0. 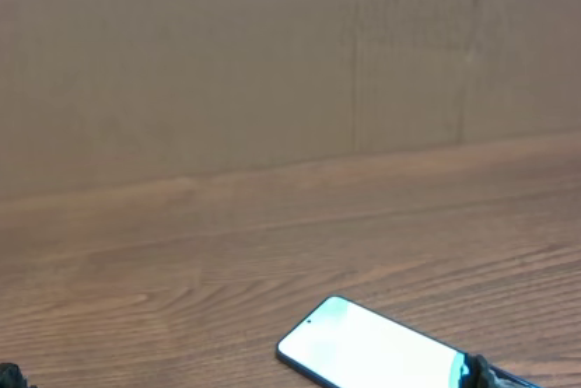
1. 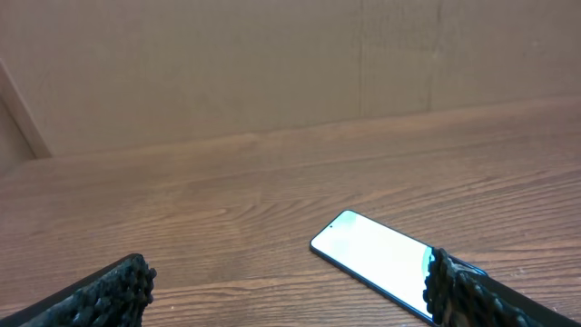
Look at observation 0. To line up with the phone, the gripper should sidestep right.
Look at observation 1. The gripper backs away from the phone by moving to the left.
